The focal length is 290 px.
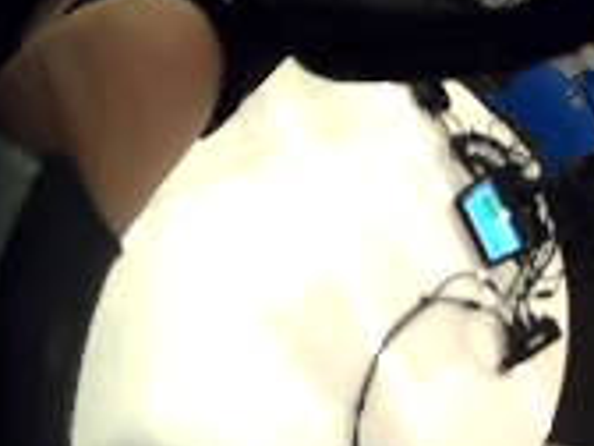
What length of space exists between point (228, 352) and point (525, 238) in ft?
1.289

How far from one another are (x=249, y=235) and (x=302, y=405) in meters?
0.195

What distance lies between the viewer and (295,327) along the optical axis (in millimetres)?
302

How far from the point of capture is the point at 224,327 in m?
0.300

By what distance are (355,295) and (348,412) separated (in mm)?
135

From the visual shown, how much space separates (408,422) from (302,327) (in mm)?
172

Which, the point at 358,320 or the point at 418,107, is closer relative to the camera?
the point at 358,320

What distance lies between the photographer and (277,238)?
0.336m

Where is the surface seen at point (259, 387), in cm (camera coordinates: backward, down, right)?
(-27.8, 16.8, -5.0)

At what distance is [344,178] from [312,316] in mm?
180

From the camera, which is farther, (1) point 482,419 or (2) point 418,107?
(2) point 418,107

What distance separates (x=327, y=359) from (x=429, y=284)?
0.540 ft

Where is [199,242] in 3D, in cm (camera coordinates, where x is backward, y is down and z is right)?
(-33.0, 1.8, -11.3)

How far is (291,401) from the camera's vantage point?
0.274 meters

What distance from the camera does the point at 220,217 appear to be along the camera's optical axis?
33.7cm

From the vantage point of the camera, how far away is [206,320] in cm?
30.2

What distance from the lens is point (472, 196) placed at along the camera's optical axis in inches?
14.10

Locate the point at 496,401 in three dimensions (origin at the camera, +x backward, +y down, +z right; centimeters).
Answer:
(-27.7, 24.9, 26.2)

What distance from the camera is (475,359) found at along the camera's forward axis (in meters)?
0.303

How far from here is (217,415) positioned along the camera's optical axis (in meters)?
0.263
